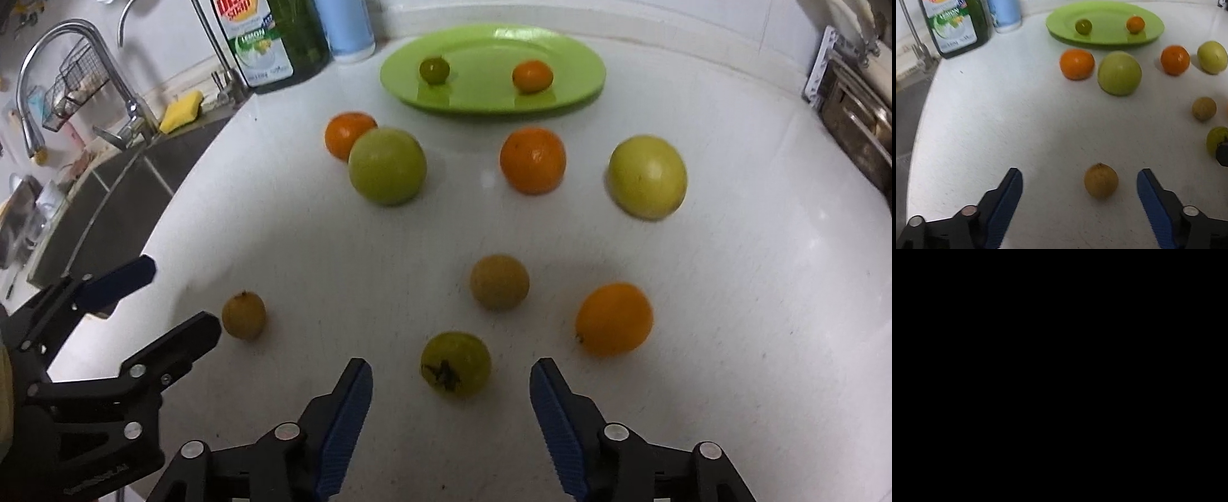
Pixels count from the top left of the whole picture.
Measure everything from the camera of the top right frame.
Q1. Of the white counter near 1016,126 and the green plate near 1151,28, which one is farther from the camera?
A1. green plate

Q2. With the gripper opened to 16 mm, will the small brown fruit near 1101,180 fit between the fingers? Answer yes or no.
A2. no

Q3. So how far is the green plate near 1151,28 from the white counter near 1016,126? [millimetres] Number only.
A3. 284

